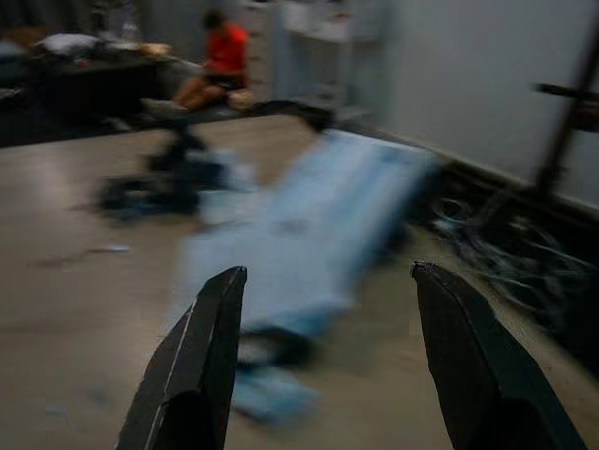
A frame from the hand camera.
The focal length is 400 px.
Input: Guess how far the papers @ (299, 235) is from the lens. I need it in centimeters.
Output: 33.1 cm
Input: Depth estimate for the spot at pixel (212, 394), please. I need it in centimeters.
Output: 7.3 cm
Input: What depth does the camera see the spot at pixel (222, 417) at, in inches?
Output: 3.2 in
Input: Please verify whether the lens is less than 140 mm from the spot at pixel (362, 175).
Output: No
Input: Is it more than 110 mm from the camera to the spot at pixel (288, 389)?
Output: Yes
